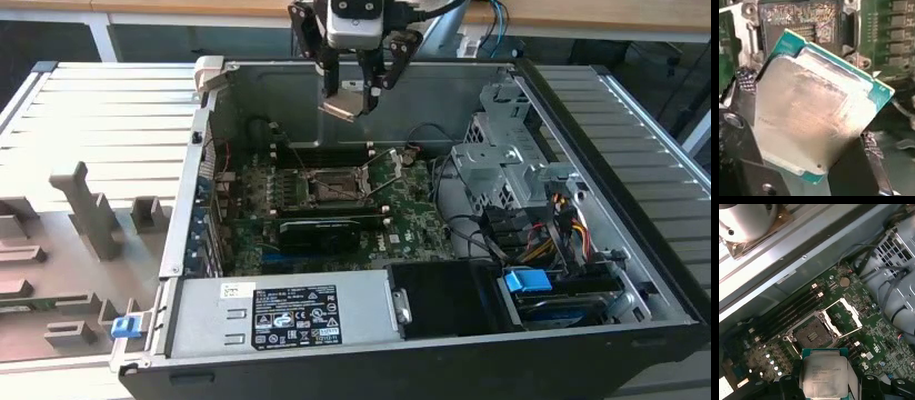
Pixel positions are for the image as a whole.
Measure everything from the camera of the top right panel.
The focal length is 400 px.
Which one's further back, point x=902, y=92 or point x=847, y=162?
The farther one is point x=902, y=92.
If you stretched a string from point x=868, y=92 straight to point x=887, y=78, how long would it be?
Best guess: 18.9 centimetres.
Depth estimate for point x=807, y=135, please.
Roughly 14.9 centimetres from the viewpoint.
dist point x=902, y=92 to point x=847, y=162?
Just about 19.5 centimetres.
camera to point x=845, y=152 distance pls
Estimated at 15.3 centimetres.
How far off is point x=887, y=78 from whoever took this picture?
Looks like 32.8 centimetres.
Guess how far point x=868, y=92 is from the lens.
It's roughly 14.3 centimetres from the lens.
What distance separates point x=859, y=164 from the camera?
It's about 14.0 centimetres away.
